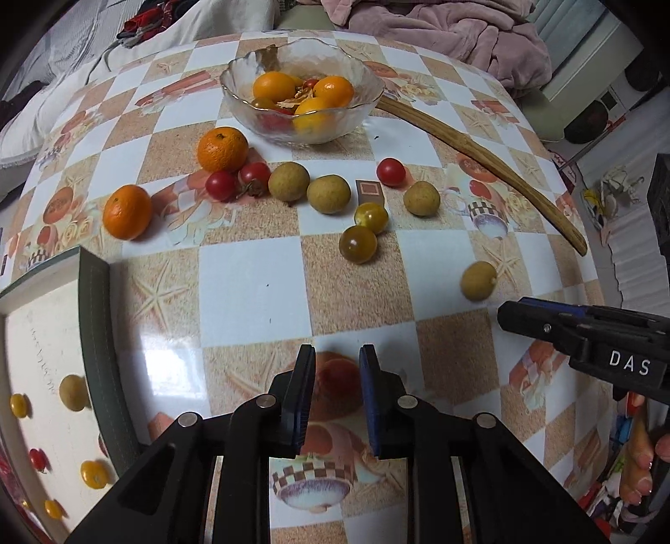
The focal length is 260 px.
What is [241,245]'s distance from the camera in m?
0.15

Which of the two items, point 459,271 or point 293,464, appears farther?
point 459,271

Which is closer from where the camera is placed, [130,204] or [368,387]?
[368,387]

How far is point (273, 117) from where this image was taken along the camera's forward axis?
0.442ft

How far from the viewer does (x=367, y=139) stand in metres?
0.19

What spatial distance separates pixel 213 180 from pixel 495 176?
0.856 ft

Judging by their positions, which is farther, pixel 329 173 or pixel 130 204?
pixel 329 173

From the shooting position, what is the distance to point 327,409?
13.6cm

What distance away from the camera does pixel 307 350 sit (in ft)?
0.37

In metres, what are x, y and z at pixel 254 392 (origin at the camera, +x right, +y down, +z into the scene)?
(-0.047, 0.060, 0.132)

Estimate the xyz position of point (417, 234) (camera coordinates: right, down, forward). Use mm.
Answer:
(58, -37, 177)

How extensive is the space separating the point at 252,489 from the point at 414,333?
0.443 ft

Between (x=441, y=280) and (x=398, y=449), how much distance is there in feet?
0.43

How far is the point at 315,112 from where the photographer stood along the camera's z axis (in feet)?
0.43

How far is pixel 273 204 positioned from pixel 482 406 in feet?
0.68

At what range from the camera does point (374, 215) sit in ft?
0.51

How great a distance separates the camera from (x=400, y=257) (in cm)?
16.9
